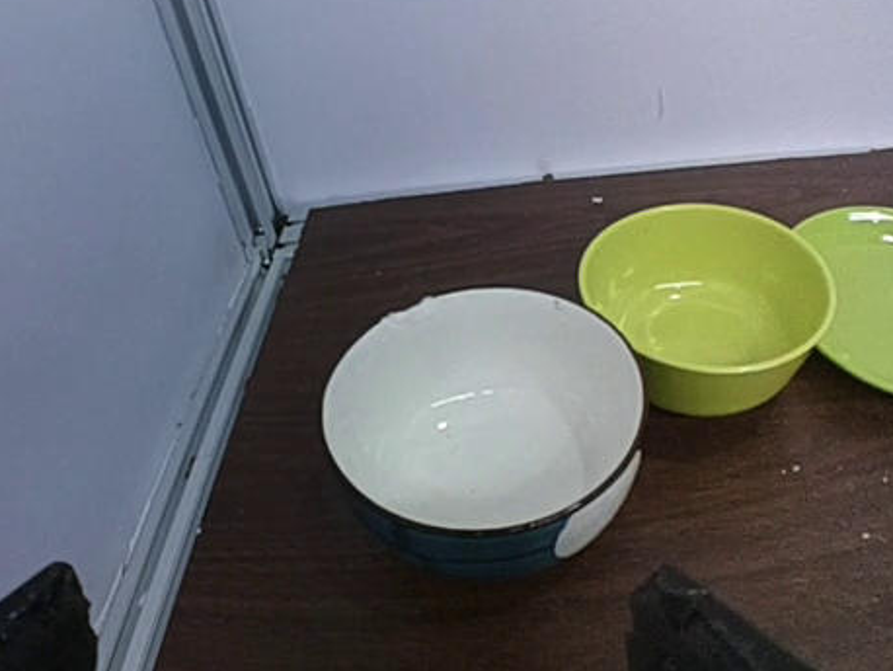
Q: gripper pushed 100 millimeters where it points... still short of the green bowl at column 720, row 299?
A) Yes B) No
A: A) Yes
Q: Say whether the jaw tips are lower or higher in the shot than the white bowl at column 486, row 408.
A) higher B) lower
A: B) lower
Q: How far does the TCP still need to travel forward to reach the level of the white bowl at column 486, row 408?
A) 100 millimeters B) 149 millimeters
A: B) 149 millimeters
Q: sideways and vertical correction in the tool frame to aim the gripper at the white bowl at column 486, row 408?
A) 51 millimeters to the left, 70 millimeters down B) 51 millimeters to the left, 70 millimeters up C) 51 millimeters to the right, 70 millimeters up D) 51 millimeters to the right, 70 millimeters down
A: D) 51 millimeters to the right, 70 millimeters down
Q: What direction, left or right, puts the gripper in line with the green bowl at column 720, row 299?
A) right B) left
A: A) right
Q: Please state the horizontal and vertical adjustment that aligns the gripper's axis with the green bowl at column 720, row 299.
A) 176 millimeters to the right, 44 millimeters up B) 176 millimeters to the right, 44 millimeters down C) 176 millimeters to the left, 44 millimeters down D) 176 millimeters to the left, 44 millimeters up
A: B) 176 millimeters to the right, 44 millimeters down
